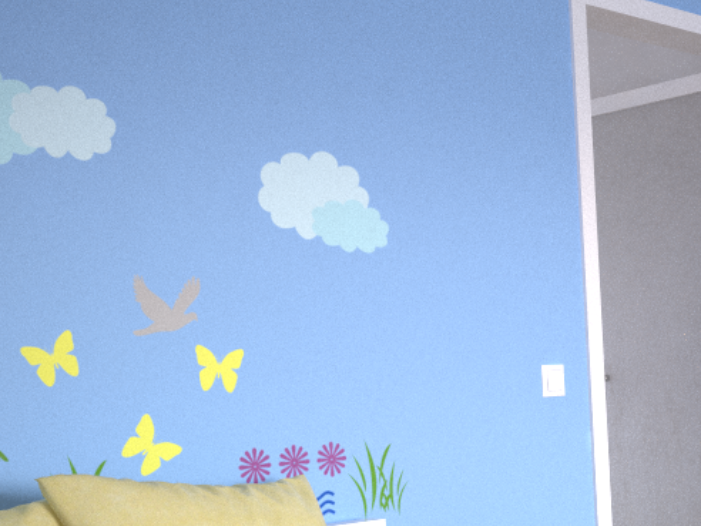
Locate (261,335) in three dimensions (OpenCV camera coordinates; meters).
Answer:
(-0.18, 0.15, 2.63)

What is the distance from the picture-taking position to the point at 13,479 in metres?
2.28

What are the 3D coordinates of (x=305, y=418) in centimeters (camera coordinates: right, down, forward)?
(-9, 33, 267)

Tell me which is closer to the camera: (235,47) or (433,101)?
(235,47)

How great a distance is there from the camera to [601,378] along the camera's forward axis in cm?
324

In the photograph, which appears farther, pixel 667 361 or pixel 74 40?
pixel 667 361

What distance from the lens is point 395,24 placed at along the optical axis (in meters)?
2.95

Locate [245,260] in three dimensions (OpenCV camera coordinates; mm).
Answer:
(-211, -4, 2631)

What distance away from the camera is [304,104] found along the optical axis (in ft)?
9.08

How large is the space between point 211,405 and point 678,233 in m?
2.16

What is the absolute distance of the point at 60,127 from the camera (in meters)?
2.42

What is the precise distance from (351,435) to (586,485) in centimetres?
77

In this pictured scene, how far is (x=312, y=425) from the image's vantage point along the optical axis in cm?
268

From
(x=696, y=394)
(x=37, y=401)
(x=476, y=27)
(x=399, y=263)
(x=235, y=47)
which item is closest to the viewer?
(x=37, y=401)

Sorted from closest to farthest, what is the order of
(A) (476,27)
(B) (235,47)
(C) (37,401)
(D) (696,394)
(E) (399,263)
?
(C) (37,401) → (B) (235,47) → (E) (399,263) → (A) (476,27) → (D) (696,394)

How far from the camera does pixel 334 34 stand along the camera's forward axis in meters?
2.84

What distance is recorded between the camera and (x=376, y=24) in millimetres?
2918

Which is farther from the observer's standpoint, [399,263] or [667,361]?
[667,361]

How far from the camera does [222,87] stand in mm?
2647

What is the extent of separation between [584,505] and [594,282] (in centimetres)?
58

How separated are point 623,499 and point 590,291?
131cm

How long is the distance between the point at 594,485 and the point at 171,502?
1.42m

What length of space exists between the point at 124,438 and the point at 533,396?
1.11 meters
